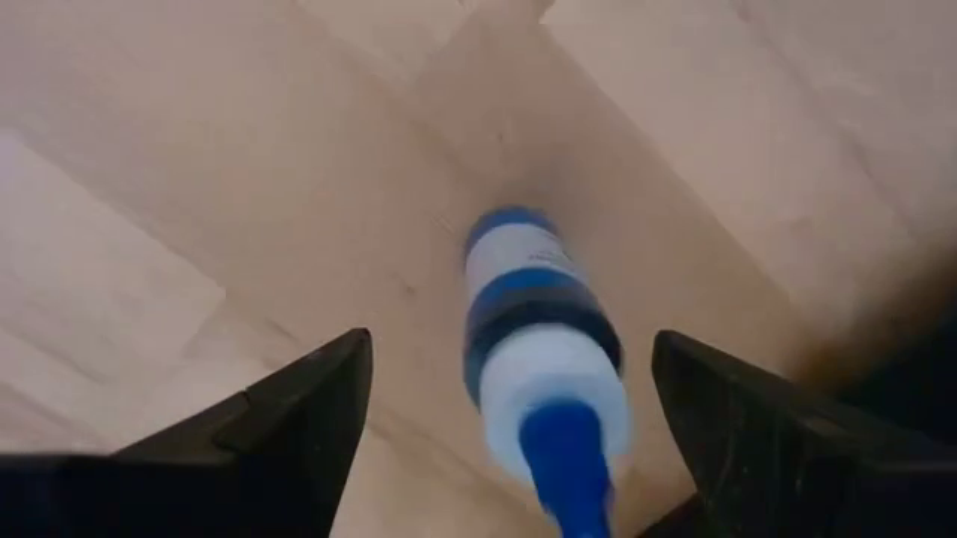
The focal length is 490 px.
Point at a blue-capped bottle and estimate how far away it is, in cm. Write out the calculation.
Position in the image: (534, 336)
Edges: (466, 384), (621, 362)
Size in the image = √((621 - 466)² + (384 - 362)²) = 157 px
Actual size ≈ 3.4 cm
Distance = focal length × actual size / size in the image = 490 × 3.4 / 157 = 10.6 cm
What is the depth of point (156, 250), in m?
0.181
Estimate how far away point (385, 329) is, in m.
0.192
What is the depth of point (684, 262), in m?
0.182
